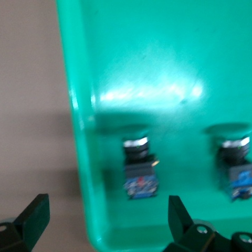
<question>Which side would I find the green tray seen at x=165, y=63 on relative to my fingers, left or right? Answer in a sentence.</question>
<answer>Relative to the end effector, the green tray seen at x=165, y=63 falls on the right.</answer>
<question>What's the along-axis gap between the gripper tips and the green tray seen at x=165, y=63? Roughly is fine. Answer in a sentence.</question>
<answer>Along the tool axis, the green tray seen at x=165, y=63 sits beyond the tool tip by 9 cm.</answer>
